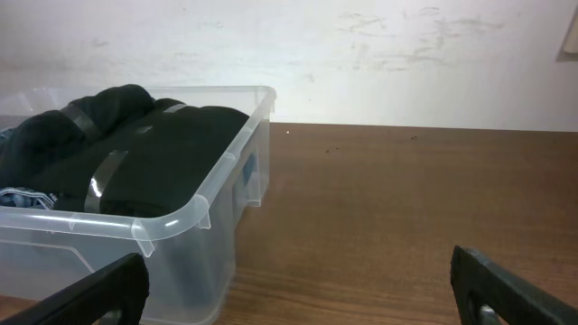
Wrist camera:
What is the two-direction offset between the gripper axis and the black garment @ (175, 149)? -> Shift 9.8 centimeters left and 2.5 centimeters down.
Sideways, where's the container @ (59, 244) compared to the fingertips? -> 16.3 centimeters left.
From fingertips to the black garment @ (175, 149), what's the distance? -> 19.3 centimeters away.
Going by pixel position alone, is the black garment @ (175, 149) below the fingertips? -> No.
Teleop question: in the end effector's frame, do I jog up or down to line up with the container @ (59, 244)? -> It's down.
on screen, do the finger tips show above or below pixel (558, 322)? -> In the image, the finger tips are above pixel (558, 322).
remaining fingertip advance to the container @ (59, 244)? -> 9.1 centimeters along the approach axis.
